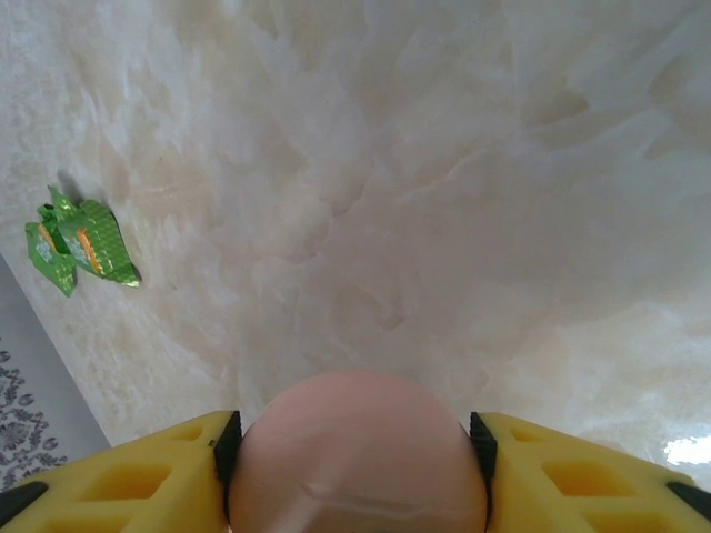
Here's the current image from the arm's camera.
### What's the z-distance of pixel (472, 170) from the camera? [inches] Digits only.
5

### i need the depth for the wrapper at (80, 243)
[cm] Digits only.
27

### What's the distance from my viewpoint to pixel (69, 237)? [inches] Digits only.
11

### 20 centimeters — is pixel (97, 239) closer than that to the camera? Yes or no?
No

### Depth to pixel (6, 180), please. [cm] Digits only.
40

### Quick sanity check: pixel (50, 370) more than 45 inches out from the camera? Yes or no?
No

